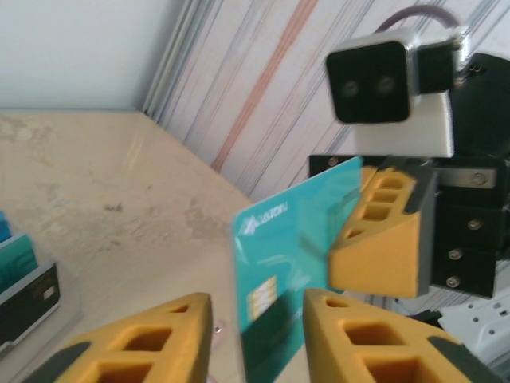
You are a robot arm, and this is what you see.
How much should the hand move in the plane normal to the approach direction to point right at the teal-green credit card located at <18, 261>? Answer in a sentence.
Go 22.1 cm to the left and 11.5 cm down.
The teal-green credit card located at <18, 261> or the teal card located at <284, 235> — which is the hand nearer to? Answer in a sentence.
It's the teal card.
